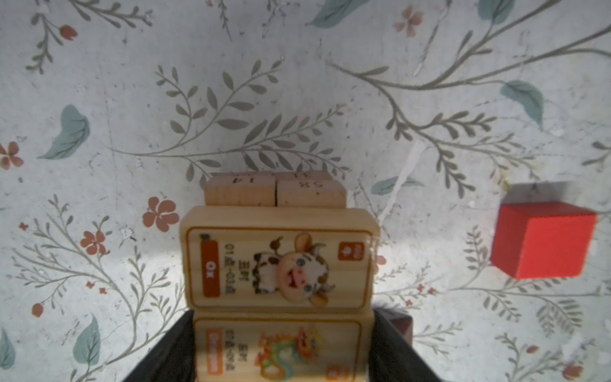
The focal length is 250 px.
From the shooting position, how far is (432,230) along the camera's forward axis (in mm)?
129

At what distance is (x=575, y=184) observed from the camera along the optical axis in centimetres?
13.1

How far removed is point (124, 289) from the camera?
121mm

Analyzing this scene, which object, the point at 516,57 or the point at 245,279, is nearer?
the point at 245,279

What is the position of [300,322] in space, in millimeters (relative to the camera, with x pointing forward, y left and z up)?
(83, 2, -40)

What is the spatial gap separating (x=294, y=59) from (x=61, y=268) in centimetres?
14.6

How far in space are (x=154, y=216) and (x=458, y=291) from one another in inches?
6.24

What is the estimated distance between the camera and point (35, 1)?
84mm

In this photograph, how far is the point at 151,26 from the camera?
0.300ft

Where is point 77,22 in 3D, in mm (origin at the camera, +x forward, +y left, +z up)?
(88, 89, 62)

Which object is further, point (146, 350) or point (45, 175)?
point (146, 350)

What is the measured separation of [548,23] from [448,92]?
0.145 ft

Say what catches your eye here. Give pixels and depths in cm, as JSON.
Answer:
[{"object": "printed dragon block", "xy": [279, 349], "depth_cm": 8.5}, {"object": "printed ox block", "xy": [275, 265], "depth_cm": 7.6}, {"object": "wood block tower", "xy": [274, 191], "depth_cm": 8.5}]

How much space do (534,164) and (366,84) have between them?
0.088m

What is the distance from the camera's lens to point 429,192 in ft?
0.406

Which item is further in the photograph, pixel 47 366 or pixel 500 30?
pixel 47 366

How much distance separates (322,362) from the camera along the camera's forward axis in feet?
0.292

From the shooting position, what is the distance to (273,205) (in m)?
0.085
